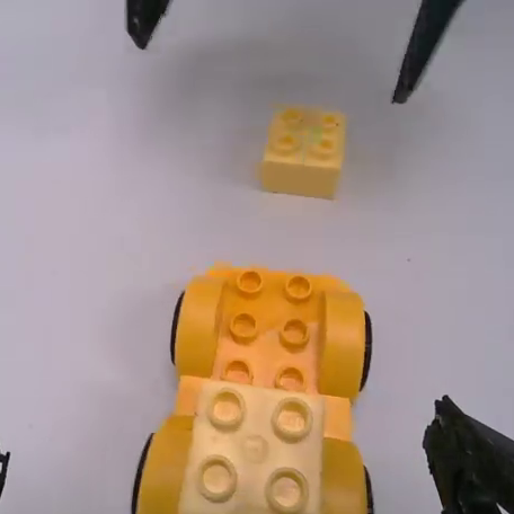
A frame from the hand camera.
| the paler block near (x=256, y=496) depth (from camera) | 4.0 inches |
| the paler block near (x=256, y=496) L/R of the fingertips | right |
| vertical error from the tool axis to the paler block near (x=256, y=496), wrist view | 0.7 inches down |
